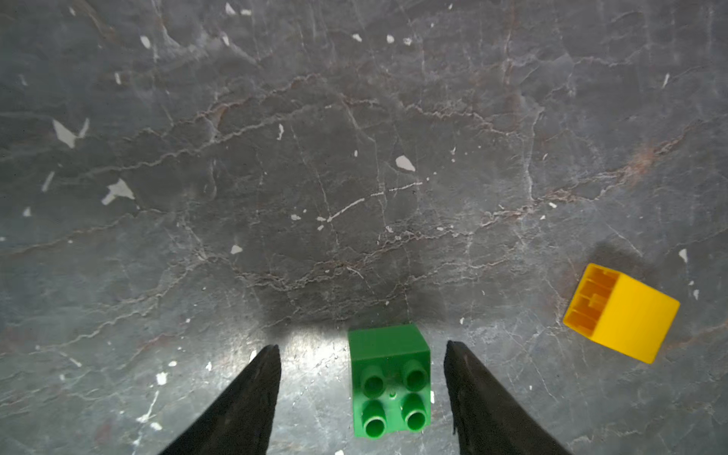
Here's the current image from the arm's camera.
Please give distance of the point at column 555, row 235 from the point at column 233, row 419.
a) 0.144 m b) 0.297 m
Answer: a)
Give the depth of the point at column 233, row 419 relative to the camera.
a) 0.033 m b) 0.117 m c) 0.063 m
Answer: c)
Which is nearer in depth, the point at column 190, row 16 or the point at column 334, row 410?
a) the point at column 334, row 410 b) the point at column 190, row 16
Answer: b)
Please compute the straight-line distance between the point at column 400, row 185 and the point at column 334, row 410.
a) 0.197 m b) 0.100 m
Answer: b)
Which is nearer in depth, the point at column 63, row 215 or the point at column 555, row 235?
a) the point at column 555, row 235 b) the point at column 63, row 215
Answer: b)
